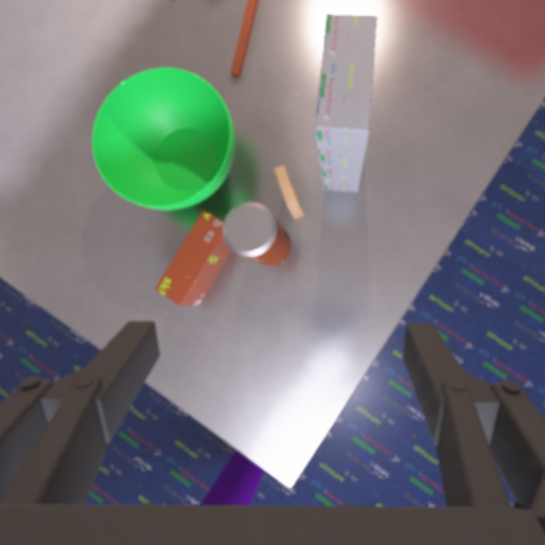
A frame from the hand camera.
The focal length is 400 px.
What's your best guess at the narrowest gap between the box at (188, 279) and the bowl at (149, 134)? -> 0.5 inches.
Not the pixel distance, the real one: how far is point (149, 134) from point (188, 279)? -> 8.3 inches.
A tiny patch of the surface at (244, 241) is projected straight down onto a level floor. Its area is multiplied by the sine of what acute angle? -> 89°.
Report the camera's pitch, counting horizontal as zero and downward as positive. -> 80°.
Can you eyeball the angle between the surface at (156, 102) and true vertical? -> 29°.
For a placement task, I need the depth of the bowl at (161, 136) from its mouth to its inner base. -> 3.0 inches.
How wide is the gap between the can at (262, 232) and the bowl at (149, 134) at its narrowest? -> 2.1 inches.
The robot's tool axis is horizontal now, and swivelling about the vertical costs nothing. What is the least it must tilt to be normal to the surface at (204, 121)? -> 44°.
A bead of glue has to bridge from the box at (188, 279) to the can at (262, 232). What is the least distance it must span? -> 0.6 inches.
